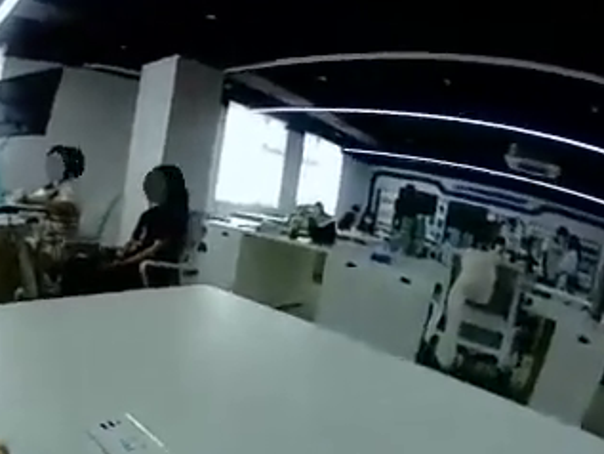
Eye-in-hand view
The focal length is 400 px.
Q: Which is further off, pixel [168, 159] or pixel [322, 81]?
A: pixel [322, 81]
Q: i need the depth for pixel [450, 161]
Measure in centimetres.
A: 560 centimeters
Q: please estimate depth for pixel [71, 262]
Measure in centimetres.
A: 211 centimeters
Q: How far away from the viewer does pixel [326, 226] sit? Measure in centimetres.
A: 314 centimeters
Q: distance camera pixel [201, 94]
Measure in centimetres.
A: 432 centimeters
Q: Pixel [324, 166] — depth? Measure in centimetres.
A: 637 centimeters
